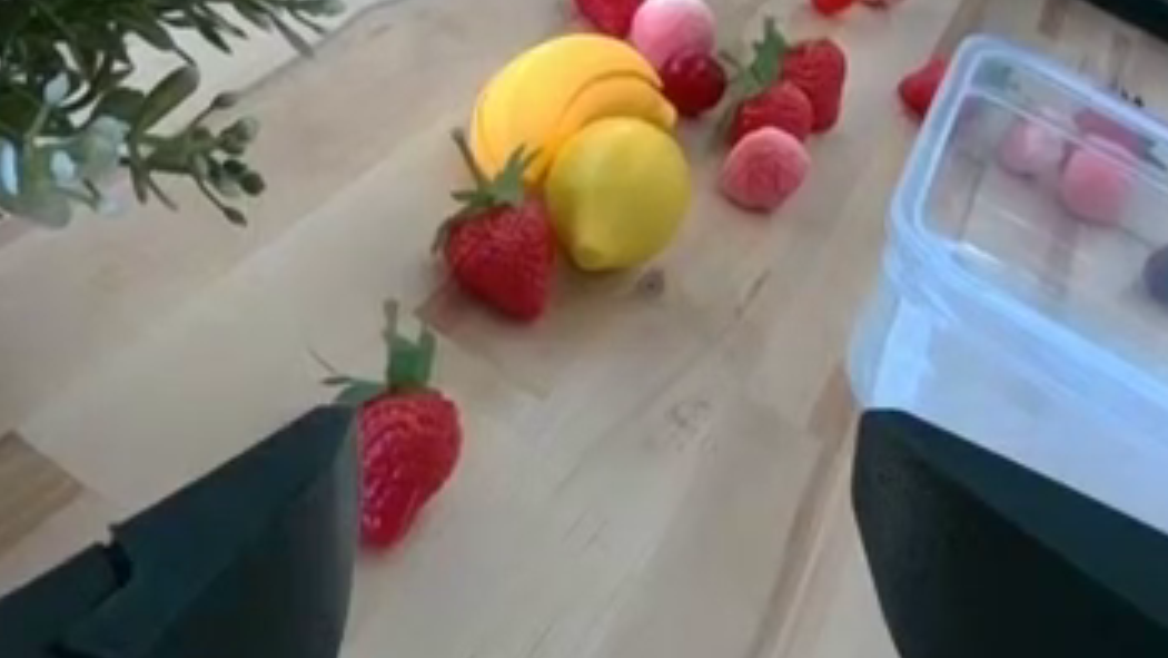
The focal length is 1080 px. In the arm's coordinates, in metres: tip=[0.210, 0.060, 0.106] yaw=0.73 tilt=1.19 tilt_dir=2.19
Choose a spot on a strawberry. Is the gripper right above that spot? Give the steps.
Strawberry: pixel (405, 449)
Spot straight below the gripper: below the picture
Offset right in the picture ≈ -0.004 m
Offset up in the picture ≈ 0.085 m
Picture right, in the arm's axes = (cos(yaw), sin(yaw)) = (cos(0.73), sin(0.73)) = (0.745, 0.667)
Picture up, in the arm's axes = (-sin(yaw), cos(yaw)) = (-0.667, 0.745)
Move = offset right · picture right + offset up · picture up = -0.004 · (0.745, 0.667) + 0.085 · (-0.667, 0.745) = (-0.060, 0.061) m
Goal = tip + move = (0.210, 0.060) + (-0.060, 0.061) = (0.150, 0.121) m
Length of the move = √((-0.060)² + 0.061²) = 0.086 m
Lined up (within 0.02 m)? 0.086 ≥ 0.02, so no
